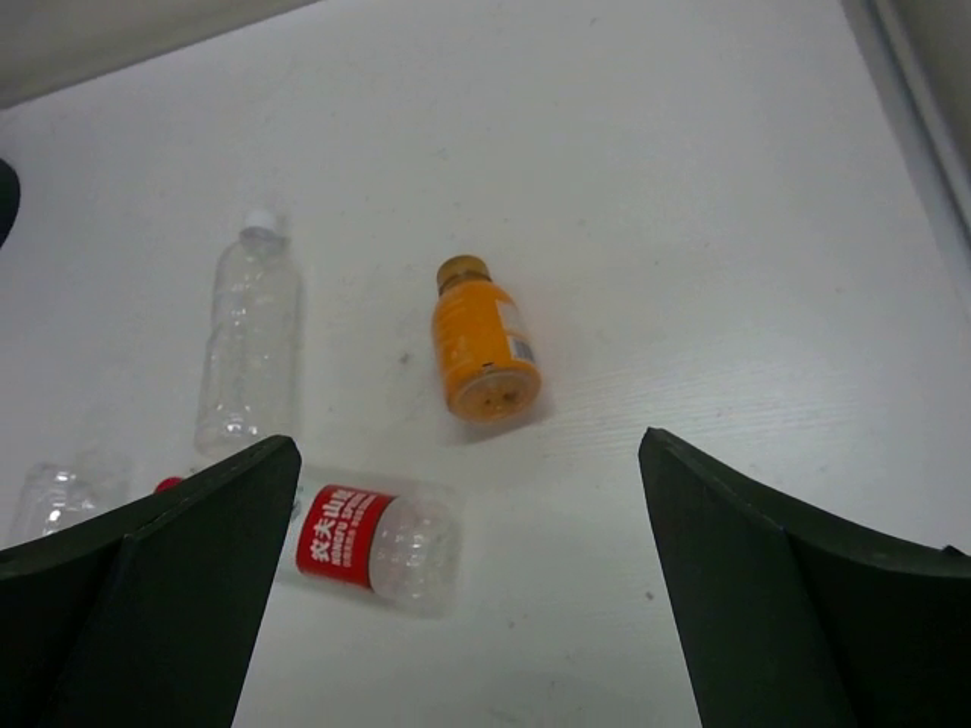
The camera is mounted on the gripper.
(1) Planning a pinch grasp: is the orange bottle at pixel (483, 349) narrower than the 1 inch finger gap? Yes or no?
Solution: no
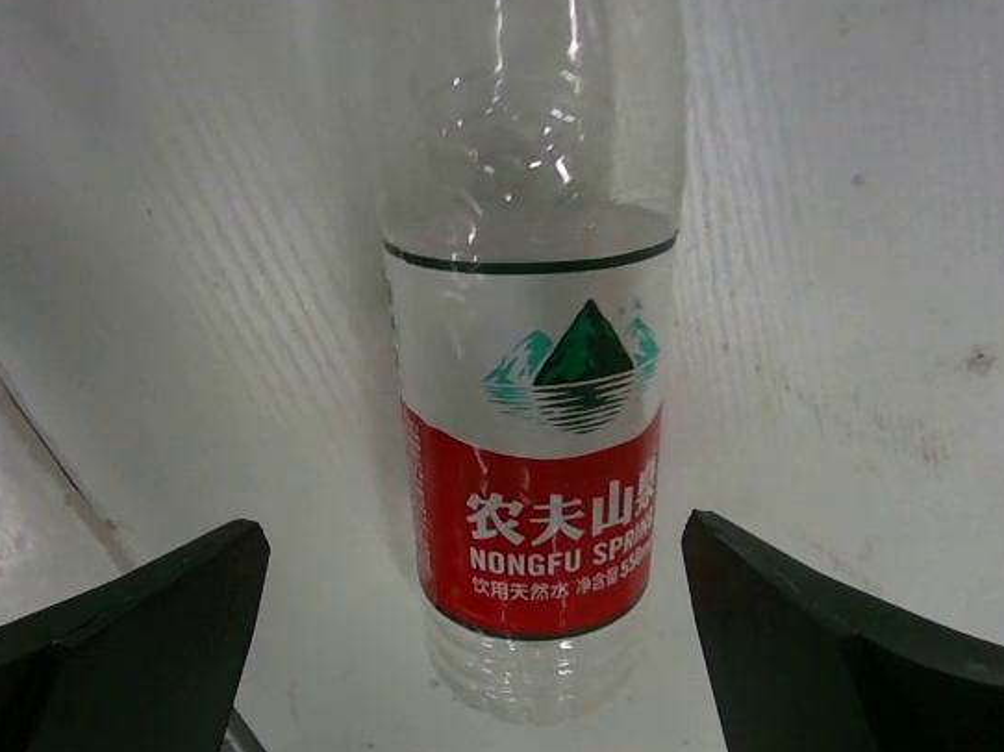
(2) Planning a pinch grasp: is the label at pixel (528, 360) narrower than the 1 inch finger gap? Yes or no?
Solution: no
